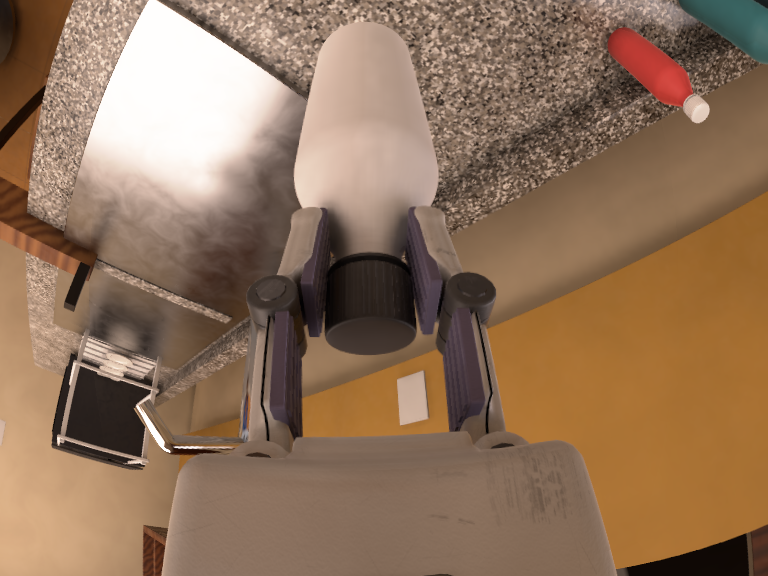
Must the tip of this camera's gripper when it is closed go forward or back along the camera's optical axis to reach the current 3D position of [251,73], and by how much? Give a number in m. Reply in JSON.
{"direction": "forward", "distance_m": 0.261}

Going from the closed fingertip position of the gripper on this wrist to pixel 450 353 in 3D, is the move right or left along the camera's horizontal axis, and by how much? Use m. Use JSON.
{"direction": "right", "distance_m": 0.024}

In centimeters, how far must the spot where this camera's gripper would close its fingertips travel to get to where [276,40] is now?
39.6

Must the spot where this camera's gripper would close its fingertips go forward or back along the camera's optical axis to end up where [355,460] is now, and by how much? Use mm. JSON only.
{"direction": "back", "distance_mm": 80}

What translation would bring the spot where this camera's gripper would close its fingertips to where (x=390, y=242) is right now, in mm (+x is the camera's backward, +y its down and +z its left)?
(-2, -5, -8)

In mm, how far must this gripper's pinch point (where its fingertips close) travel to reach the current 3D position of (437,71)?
402

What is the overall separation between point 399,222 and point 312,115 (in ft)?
0.235

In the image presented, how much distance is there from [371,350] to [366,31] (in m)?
0.198

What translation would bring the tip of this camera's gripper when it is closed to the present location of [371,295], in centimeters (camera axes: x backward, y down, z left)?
(1.6, 1.4, -0.1)

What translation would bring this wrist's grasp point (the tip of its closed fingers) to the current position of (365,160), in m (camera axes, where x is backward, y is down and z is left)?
(-0.003, -0.037, 0.002)

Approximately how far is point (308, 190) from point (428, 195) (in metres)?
0.051

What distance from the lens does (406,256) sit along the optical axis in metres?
0.149

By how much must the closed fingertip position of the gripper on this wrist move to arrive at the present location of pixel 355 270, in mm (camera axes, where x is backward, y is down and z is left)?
(11, 6, 4)

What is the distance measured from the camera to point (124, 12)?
296mm

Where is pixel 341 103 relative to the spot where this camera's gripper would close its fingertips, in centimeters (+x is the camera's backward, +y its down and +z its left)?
(-1.6, -7.0, 1.3)

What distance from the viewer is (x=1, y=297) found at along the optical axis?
1579mm

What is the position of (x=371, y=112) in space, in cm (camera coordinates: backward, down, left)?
(-14.5, -7.3, 0.5)

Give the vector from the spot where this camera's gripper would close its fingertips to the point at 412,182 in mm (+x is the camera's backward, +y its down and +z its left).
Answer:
(-10, -30, -17)

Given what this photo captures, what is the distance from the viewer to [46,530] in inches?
49.47

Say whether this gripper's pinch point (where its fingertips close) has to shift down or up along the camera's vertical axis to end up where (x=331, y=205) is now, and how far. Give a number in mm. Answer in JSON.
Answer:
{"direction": "up", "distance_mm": 20}
